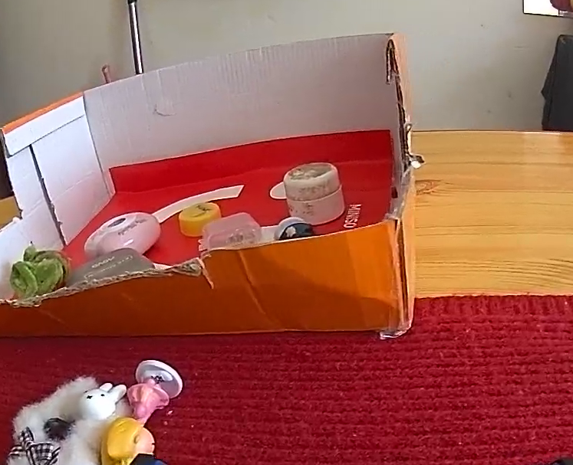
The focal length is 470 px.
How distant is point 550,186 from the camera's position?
32.5 centimetres

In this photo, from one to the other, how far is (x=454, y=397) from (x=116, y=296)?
0.147 metres

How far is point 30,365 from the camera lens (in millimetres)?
235

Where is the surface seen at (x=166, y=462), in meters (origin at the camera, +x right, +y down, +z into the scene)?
(-0.048, 0.084, 0.161)

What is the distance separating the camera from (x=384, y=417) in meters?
0.161

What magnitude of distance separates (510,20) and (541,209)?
108.0 cm

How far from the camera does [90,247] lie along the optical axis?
11.79 inches

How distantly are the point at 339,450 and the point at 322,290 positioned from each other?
6.4cm

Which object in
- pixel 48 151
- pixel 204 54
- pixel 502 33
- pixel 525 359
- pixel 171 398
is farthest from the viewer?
pixel 204 54

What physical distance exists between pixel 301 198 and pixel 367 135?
103 mm

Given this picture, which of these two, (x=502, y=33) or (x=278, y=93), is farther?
(x=502, y=33)

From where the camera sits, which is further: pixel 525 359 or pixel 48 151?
pixel 48 151

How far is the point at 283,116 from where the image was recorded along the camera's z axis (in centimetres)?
38.0

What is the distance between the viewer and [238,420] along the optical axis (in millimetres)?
174

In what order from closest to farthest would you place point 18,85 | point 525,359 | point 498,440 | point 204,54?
point 498,440
point 525,359
point 204,54
point 18,85

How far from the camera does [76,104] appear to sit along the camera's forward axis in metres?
0.391

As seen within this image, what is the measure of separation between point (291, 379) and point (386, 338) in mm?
45

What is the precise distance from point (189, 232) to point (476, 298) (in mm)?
197

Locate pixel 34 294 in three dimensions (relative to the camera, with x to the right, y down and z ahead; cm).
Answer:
(-15.8, 3.1, 26.5)

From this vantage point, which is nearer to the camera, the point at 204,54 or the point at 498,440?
the point at 498,440

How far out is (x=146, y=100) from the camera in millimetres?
398

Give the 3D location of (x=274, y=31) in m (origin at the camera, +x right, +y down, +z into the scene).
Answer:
(-0.049, -0.573, 1.258)

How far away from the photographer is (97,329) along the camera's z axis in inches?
9.24
